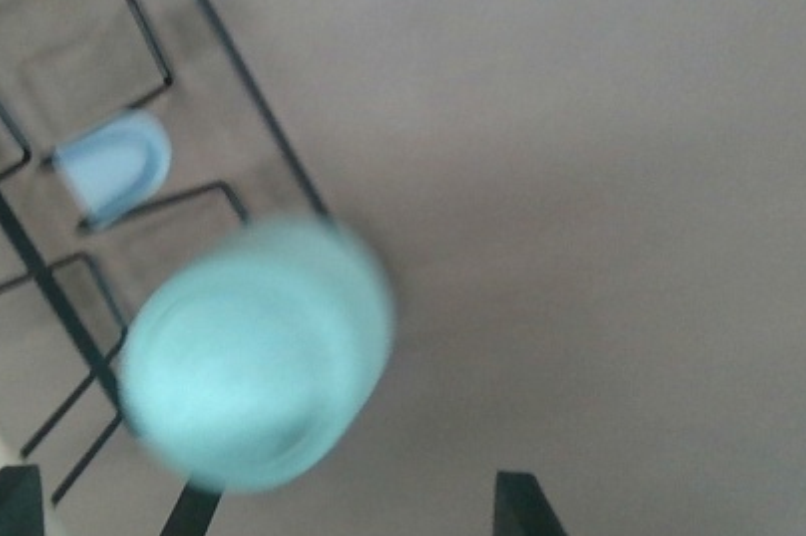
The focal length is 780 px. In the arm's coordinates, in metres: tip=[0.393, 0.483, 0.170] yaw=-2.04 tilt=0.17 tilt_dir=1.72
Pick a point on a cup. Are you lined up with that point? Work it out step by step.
Cup: at (260, 353)
Spot straight below the gripper: (317, 364)
Error right in the picture ~ -0.016 m
Error up in the picture ~ 0.003 m
Picture right, in the arm's axes = (cos(yaw), sin(yaw)) = (cos(-2.04), sin(-2.04)) = (-0.452, -0.892)
Picture up, in the arm's axes = (-sin(yaw), cos(yaw)) = (0.892, -0.452)
Move = error right * picture right + error up * picture up = -0.016 * (-0.452, -0.892) + 0.003 * (0.892, -0.452) = (0.010, 0.013) m
Goal = tip + move = (0.393, 0.483) + (0.010, 0.013) = (0.403, 0.496) m
Distance to move = sqrt(0.010**2 + 0.013**2) = 0.016 m
Lined up (within 0.02 m)? 0.016 < 0.02, so yes
